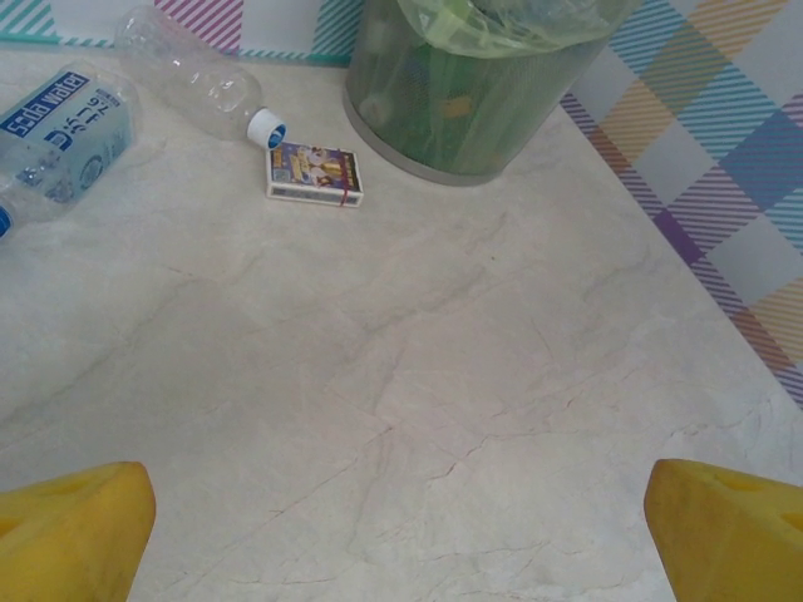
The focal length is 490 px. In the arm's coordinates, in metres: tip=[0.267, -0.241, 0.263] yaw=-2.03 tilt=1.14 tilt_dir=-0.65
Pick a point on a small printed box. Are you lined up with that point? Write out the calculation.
Small printed box: pixel (314, 173)
Going straight down, the gripper lands: below the picture
Offset right in the picture ≈ 0.004 m
Offset up in the picture ≈ 0.338 m
Picture right, in the arm's axes = (cos(yaw), sin(yaw)) = (cos(-2.03), sin(-2.03)) = (-0.443, -0.896)
Picture up, in the arm's axes = (-sin(yaw), cos(yaw)) = (0.896, -0.443)
Move = offset right * picture right + offset up * picture up = 0.004 * (-0.443, -0.896) + 0.338 * (0.896, -0.443) = (0.301, -0.153) m
Target = tip + move = (0.267, -0.241) + (0.301, -0.153) = (0.568, -0.394) m
Distance to move = sqrt(0.301^2 + (-0.153)^2) = 0.338 m
Lined up (within 0.02 m)? 0.338 >= 0.02, so no
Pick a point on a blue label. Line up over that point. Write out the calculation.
Blue label: pixel (57, 138)
Going straight down, the gripper lands: below the picture
Offset right in the picture ≈ -0.174 m
Offset up in the picture ≈ 0.259 m
Picture right, in the arm's axes = (cos(yaw), sin(yaw)) = (cos(-2.03), sin(-2.03)) = (-0.443, -0.896)
Picture up, in the arm's axes = (-sin(yaw), cos(yaw)) = (0.896, -0.443)
Move = offset right * picture right + offset up * picture up = -0.174 * (-0.443, -0.896) + 0.259 * (0.896, -0.443) = (0.309, 0.041) m
Target = tip + move = (0.267, -0.241) + (0.309, 0.041) = (0.576, -0.200) m
Distance to move = sqrt(0.309^2 + 0.041^2) = 0.312 m
Lined up before the move (within 0.02 m)? 0.312 >= 0.02, so no
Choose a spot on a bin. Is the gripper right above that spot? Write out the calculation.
Bin: pixel (483, 94)
Going straight down, the gripper lands: below the picture
Offset right in the picture ≈ 0.129 m
Offset up in the picture ≈ 0.385 m
Picture right, in the arm's axes = (cos(yaw), sin(yaw)) = (cos(-2.03), sin(-2.03)) = (-0.443, -0.896)
Picture up, in the arm's axes = (-sin(yaw), cos(yaw)) = (0.896, -0.443)
Move = offset right * picture right + offset up * picture up = 0.129 * (-0.443, -0.896) + 0.385 * (0.896, -0.443) = (0.288, -0.286) m
Target = tip + move = (0.267, -0.241) + (0.288, -0.286) = (0.555, -0.527) m
Distance to move = sqrt(0.288^2 + (-0.286)^2) = 0.406 m
Lined up (within 0.02 m)? 0.406 >= 0.02, so no
